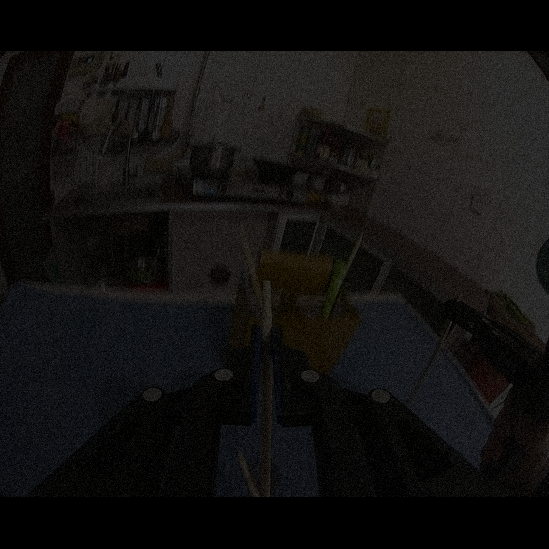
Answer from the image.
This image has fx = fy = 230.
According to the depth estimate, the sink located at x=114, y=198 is 33 inches from the camera.
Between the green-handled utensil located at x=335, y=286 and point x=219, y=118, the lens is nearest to the green-handled utensil located at x=335, y=286.
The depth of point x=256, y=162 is 51 inches.
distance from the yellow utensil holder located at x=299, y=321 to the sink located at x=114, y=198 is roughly 42 inches
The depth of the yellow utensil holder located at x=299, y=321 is 10 inches.
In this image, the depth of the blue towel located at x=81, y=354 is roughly 9 inches.
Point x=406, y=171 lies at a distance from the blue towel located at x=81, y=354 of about 76 inches.
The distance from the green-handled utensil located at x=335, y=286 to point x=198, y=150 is 42 inches.
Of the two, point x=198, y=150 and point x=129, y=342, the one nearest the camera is point x=129, y=342.
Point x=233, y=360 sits 4 inches from the camera.
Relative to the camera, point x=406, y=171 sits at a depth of 54 inches.
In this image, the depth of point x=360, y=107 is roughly 61 inches.
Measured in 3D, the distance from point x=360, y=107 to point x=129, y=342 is 89 inches.
